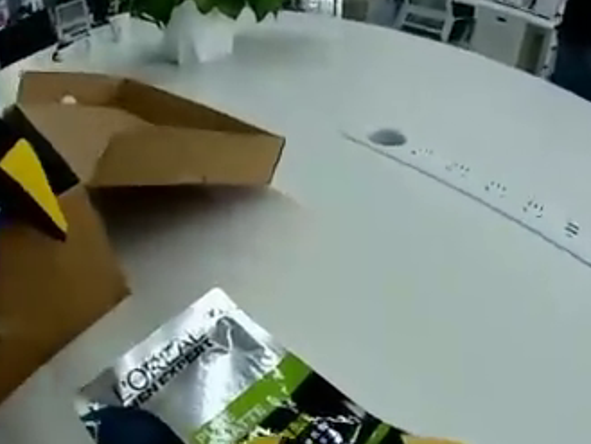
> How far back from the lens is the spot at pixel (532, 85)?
Depth: 63.1 centimetres.
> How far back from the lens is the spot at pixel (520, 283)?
Depth: 23.5 centimetres.
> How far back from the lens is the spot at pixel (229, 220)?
Depth: 29.4 centimetres.
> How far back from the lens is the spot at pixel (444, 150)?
Depth: 38.0 centimetres.
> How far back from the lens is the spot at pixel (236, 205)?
Depth: 30.8 centimetres.
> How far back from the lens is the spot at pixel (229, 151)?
Depth: 25.0 centimetres.
